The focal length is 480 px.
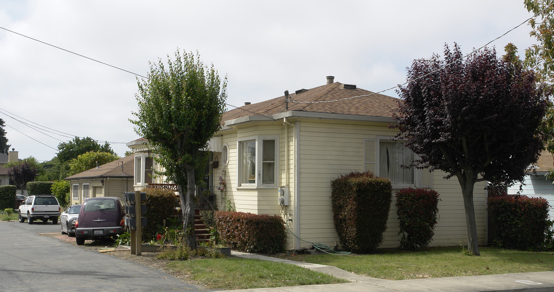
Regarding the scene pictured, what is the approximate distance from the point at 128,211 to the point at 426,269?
803 cm

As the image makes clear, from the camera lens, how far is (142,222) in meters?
13.2

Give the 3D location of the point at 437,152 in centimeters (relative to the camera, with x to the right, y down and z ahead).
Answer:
(437, 18, 1306)

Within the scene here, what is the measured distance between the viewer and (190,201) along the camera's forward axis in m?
13.1

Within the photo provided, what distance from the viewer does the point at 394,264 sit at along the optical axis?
11.7m

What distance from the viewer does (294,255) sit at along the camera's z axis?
44.8 ft

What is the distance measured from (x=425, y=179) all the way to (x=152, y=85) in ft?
30.0

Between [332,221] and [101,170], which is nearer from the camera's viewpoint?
[332,221]

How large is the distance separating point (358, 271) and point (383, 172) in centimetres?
535

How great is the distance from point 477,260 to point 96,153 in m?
39.0

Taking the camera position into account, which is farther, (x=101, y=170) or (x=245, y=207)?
(x=101, y=170)

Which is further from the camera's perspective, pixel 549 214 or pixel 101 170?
pixel 101 170

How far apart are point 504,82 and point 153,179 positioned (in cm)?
1690

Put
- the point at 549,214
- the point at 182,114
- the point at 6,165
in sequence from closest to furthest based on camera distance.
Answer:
1. the point at 182,114
2. the point at 549,214
3. the point at 6,165

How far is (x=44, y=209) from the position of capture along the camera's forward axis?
2803 cm

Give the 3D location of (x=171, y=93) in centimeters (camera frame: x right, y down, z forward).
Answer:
(-282, -139, 1278)

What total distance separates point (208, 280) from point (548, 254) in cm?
1048

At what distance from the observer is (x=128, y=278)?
9.73 meters

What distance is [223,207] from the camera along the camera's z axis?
54.7 feet

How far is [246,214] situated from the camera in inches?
560

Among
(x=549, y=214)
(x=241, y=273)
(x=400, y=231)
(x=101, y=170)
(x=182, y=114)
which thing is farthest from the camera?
(x=101, y=170)

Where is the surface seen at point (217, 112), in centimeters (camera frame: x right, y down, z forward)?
(-164, -91, 1323)

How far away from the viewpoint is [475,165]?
12.8m
